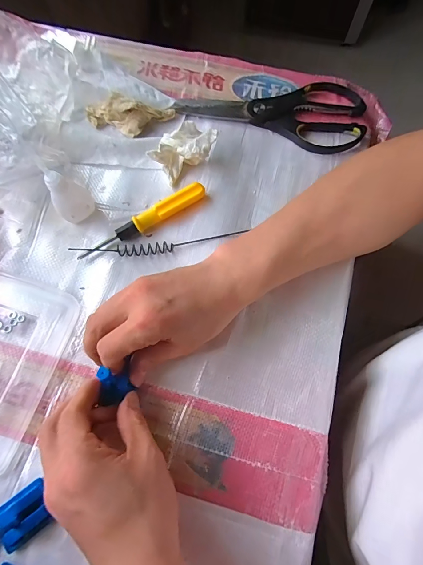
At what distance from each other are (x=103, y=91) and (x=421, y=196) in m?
0.350

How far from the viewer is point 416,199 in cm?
27.1

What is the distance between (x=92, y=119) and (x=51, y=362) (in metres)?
0.274

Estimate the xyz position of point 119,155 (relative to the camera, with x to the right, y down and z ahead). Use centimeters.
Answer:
(-10.4, -14.3, 35.1)

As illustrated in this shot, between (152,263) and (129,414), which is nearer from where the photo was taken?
(129,414)

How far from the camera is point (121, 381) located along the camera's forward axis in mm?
269

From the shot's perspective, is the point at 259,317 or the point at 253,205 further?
the point at 253,205

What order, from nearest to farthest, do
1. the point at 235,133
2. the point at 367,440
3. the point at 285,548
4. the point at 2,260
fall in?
the point at 285,548 → the point at 367,440 → the point at 2,260 → the point at 235,133

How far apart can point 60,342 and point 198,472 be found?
6.73 inches

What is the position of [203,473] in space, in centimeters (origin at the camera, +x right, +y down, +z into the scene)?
(-0.7, 15.9, 25.9)

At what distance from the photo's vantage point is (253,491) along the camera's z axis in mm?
254

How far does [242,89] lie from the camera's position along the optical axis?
383mm

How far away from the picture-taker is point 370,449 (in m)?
0.277

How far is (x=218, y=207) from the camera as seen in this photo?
0.330 m

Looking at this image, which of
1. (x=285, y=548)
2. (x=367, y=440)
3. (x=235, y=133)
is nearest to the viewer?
(x=285, y=548)

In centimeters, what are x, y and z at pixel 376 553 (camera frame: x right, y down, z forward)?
(12.6, 20.7, 23.7)

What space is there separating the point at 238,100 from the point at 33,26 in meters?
0.300

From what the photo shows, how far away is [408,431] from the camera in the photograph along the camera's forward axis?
0.241m

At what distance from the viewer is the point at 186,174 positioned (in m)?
0.343

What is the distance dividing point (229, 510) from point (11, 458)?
0.624ft

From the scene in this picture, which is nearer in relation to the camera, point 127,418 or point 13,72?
point 127,418

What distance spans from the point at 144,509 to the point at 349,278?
24.9 cm

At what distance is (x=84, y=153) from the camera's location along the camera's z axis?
0.354 m
